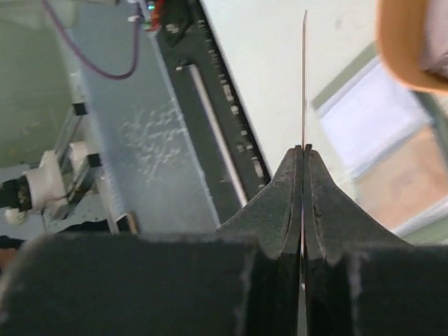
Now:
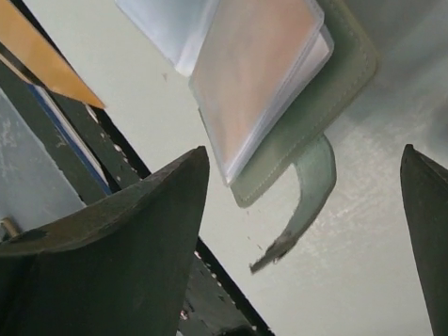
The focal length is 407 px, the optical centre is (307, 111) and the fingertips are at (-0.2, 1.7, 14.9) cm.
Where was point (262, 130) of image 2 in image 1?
[405, 230]
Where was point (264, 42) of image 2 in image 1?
[418, 187]
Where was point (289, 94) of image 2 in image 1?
[427, 219]
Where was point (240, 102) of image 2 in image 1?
[394, 209]
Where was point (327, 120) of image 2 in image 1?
[444, 235]
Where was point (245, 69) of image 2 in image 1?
[402, 194]
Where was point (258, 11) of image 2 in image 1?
[418, 171]
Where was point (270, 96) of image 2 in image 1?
[415, 214]
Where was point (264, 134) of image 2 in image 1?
[407, 232]
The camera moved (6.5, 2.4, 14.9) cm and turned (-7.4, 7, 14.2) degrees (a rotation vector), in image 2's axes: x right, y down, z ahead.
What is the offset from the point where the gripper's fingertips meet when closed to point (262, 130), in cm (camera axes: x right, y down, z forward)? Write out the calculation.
In image 1: (405, 230)
Lens distortion: small
With the camera's turn undone = (405, 230) rotated by (7.4, -7, -14.2) degrees = (371, 153)
Shift in x = 371 − 262 = 109 px
Pixels from centre = 371 − 307 = 64 px
Depth = (focal length × move right − pixels from centre × move ahead) ÷ shift = (407 × 6.5 − 64 × 14.9) ÷ 109 = (2645.5 − 953.6) ÷ 109 = 1691.9 ÷ 109 = 15.5 cm
Right of the camera = (x − centre x) × depth ÷ focal length = (262 − 307) × 15.5 ÷ 407 = -1.7 cm
Down from the camera = (y − centre y) × depth ÷ focal length = (130 − 111) × 15.5 ÷ 407 = 0.7 cm
From the fingertips = (right, down, depth) − fingertips = (-1.7, 0.7, 15.5) − (-0.2, 1.7, 14.9) = (-1.5, -1.0, 0.6) cm
Would closing now pinch that exact spot? maybe
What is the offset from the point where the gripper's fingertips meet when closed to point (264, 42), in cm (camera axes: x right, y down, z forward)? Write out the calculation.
In image 1: (418, 187)
Lens distortion: small
With the camera's turn undone = (418, 187) rotated by (7.4, -7, -14.2) degrees = (374, 110)
Shift in x = 374 − 264 = 110 px
Pixels from centre = 374 − 307 = 67 px
Depth = (focal length × move right − pixels from centre × move ahead) ÷ shift = (407 × 6.5 − 67 × 14.9) ÷ 110 = (2645.5 − 998.3) ÷ 110 = 1647.2 ÷ 110 = 15.0 cm
Right of the camera = (x − centre x) × depth ÷ focal length = (264 − 307) × 15.0 ÷ 407 = -1.6 cm
Down from the camera = (y − centre y) × depth ÷ focal length = (42 − 111) × 15.0 ÷ 407 = -2.5 cm
From the fingertips = (right, down, depth) − fingertips = (-1.6, -2.5, 15.0) − (-0.2, 1.7, 14.9) = (-1.4, -4.2, 0.1) cm
Would closing now pinch that exact spot? no
